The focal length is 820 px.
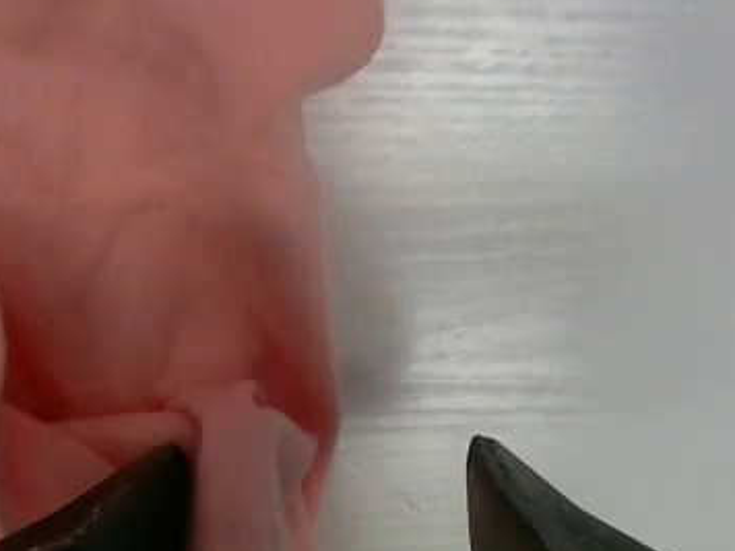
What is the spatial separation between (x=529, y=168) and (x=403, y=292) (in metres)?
0.04

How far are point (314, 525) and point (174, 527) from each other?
0.05 m

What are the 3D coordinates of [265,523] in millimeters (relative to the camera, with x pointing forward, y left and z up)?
(136, 17, -42)

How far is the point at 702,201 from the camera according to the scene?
177mm

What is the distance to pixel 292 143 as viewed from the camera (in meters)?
0.15

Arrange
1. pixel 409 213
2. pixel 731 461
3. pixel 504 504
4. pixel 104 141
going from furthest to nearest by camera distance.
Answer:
1. pixel 731 461
2. pixel 409 213
3. pixel 104 141
4. pixel 504 504

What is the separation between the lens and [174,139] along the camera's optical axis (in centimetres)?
14.8

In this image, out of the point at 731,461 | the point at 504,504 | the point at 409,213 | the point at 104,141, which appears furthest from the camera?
the point at 731,461

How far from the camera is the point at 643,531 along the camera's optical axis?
0.20m

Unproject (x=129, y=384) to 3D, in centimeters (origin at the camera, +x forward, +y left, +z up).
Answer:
(15.4, 4.6, -2.1)

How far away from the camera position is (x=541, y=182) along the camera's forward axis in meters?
0.17

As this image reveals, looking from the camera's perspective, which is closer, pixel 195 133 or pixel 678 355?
pixel 195 133

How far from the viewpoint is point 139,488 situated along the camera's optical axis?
0.381 ft

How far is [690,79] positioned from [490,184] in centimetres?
4.6

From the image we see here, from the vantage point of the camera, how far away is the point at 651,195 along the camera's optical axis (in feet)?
0.57

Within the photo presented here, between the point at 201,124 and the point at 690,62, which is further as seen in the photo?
the point at 690,62

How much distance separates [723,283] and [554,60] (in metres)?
0.06

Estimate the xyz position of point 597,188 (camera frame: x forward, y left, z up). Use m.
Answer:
(0.172, -0.048, 0.018)

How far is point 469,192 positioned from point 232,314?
5.3cm

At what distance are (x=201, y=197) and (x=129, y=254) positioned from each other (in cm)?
1.7

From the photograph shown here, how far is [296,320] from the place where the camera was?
0.16 meters

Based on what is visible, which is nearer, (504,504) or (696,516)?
(504,504)

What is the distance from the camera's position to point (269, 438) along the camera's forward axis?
0.463 feet
